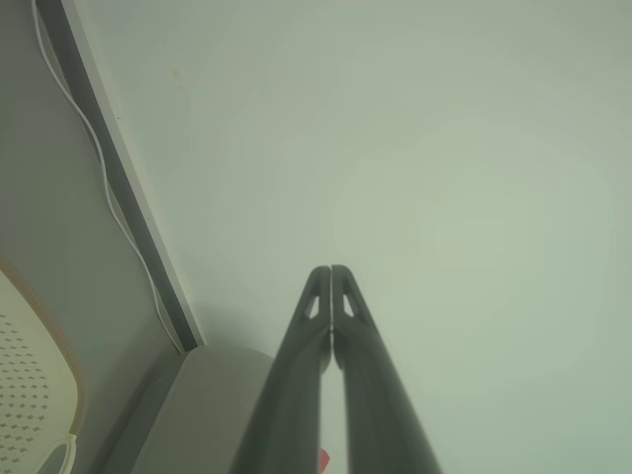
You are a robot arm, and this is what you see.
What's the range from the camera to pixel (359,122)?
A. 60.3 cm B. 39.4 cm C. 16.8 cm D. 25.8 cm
A
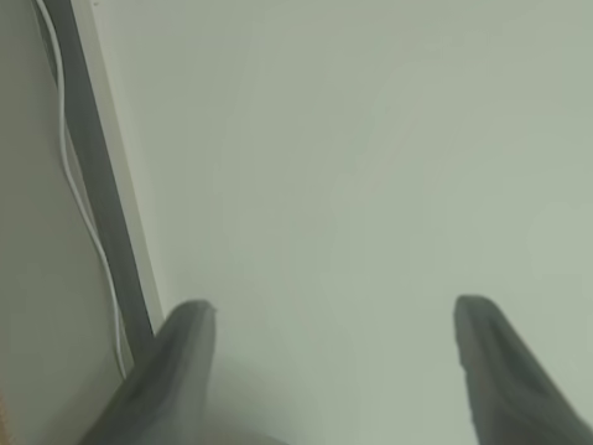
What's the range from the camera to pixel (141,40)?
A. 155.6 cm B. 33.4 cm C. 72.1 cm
C
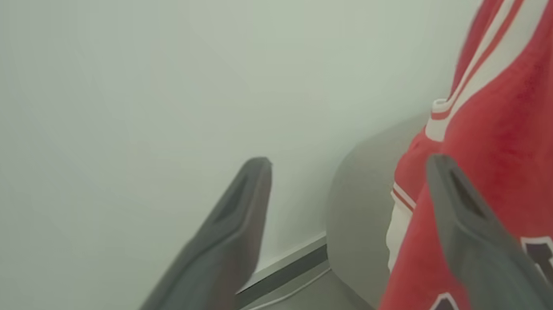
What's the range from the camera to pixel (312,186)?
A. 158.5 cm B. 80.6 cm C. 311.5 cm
B
